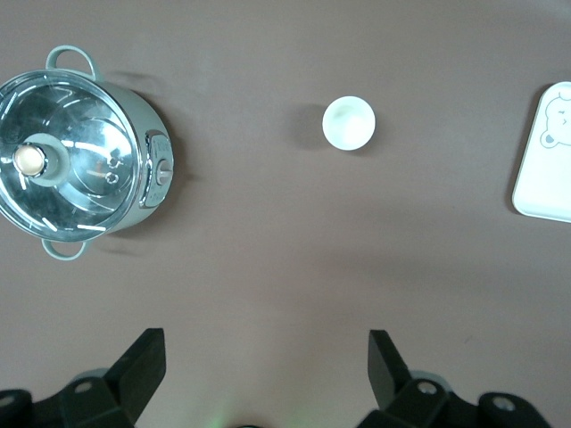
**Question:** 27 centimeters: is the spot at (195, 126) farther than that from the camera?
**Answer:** yes

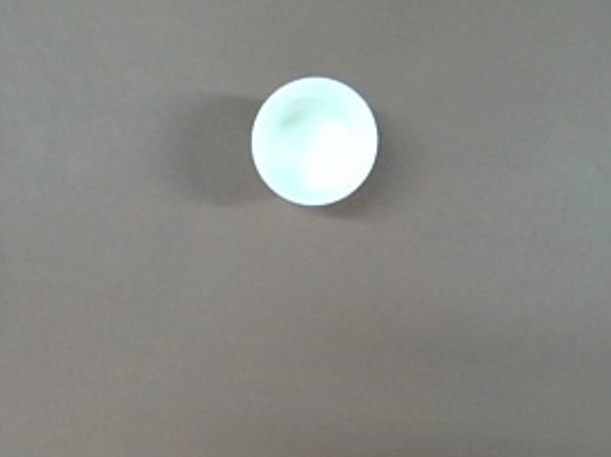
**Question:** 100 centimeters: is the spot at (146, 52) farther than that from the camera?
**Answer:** no

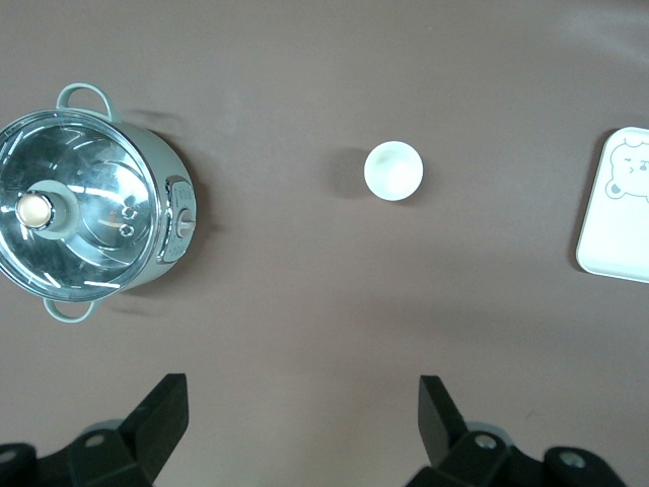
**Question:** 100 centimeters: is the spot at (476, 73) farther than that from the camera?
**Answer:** no

